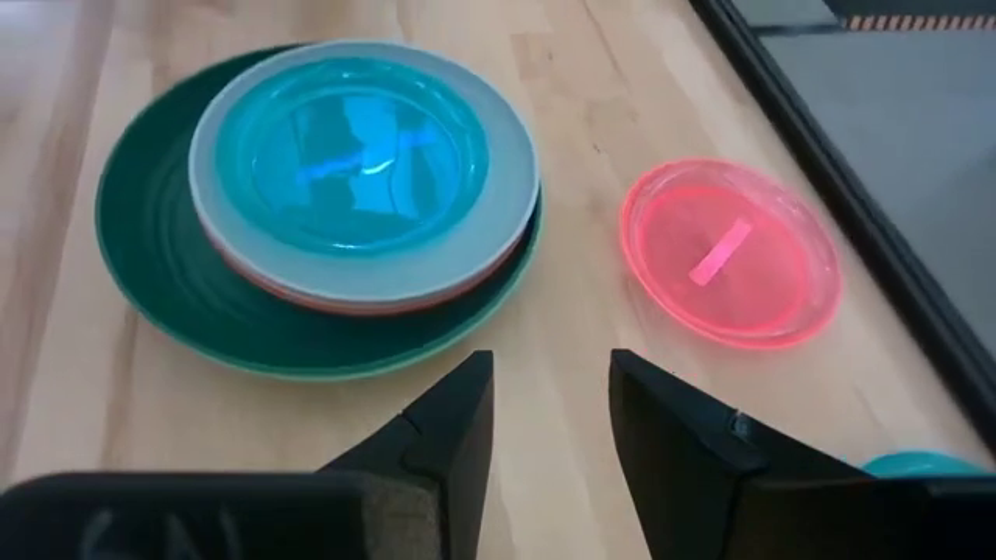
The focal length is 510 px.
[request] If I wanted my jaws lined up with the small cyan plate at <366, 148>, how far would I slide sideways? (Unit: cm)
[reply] left: 9.3 cm
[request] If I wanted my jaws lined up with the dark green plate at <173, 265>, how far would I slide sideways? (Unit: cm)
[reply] left: 18.6 cm
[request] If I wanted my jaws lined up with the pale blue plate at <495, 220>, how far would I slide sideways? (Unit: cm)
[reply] left: 1.3 cm
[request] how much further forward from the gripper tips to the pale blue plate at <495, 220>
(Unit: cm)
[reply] 18.6 cm
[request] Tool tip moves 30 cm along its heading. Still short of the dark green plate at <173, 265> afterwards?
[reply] nope
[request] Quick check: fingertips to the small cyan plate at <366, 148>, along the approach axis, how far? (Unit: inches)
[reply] 8.9 in
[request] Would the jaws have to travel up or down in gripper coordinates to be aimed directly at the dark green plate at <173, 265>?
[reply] down
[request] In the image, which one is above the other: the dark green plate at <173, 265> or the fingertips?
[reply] the dark green plate at <173, 265>
